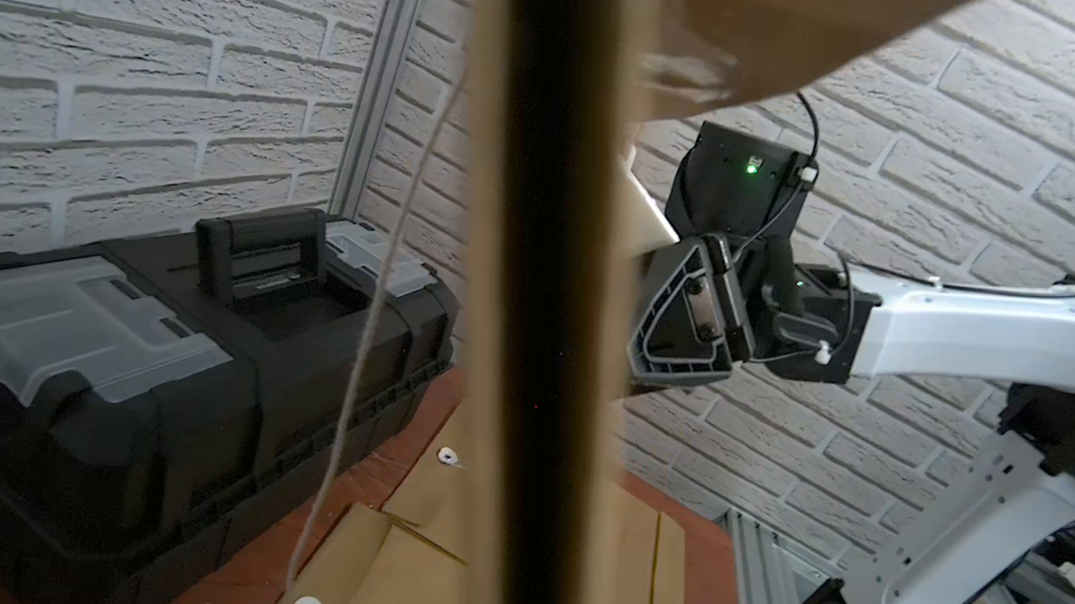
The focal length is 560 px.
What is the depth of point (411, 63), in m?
0.780
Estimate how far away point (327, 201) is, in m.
0.844
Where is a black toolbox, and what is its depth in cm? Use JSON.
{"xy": [107, 389], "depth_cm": 30.7}
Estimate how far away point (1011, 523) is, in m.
0.424
